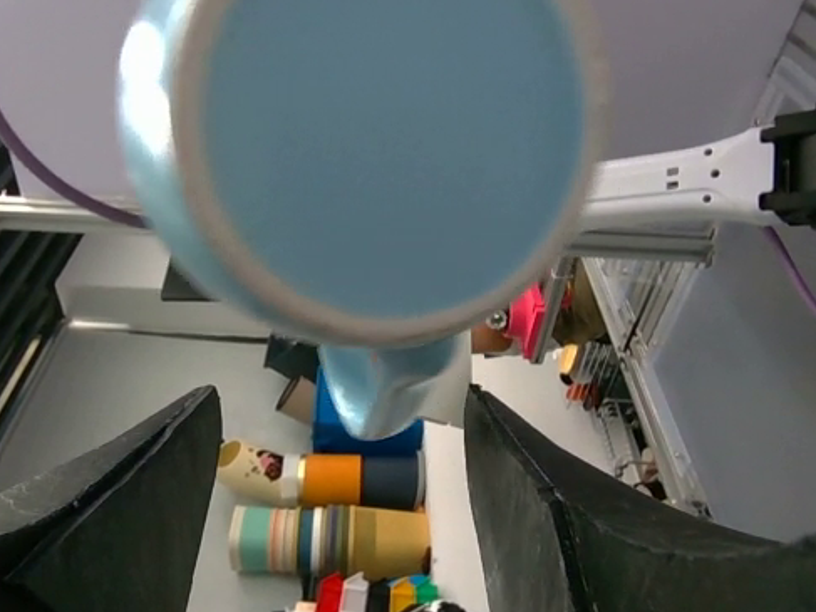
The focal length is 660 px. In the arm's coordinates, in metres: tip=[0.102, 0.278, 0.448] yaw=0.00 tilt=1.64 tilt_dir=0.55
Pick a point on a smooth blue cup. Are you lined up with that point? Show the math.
Smooth blue cup: at (362, 99)
Spot straight below the gripper: right of the image
Gap right in the image ~ 0.039 m (as if seen from straight overhead; perspective puts the point's pixel left of the landing spot)
Gap up in the image ~ -0.067 m
Image right, in the arm's axes = (cos(yaw), sin(yaw)) = (cos(0.00), sin(0.00)) = (1.000, 0.000)
Image up, in the arm's axes = (-sin(yaw), cos(yaw)) = (0.000, 1.000)
Move = gap right * image right + gap up * image up = 0.039 * (1.000, 0.000) + (-0.067) * (0.000, 1.000) = (0.039, -0.067) m
Goal = tip + move = (0.102, 0.278) + (0.039, -0.067) = (0.141, 0.211) m
Distance to move = sqrt(0.039**2 + (-0.067)**2) = 0.078 m
Lined up (within 0.02 m)? 0.078 >= 0.02, so no
